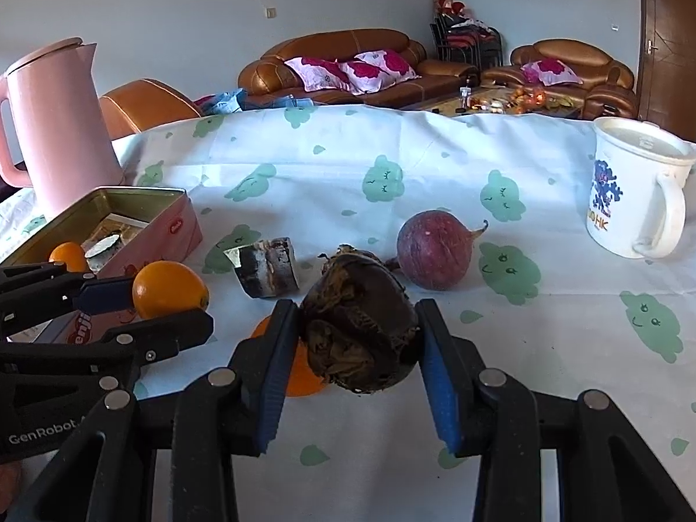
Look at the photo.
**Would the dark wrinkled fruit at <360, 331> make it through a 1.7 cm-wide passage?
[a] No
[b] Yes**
a

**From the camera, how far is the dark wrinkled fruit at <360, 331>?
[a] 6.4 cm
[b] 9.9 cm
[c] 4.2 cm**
b

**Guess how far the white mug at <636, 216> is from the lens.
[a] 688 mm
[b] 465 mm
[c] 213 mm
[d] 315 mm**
c

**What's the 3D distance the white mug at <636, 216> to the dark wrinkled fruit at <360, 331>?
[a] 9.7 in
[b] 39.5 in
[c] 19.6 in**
a

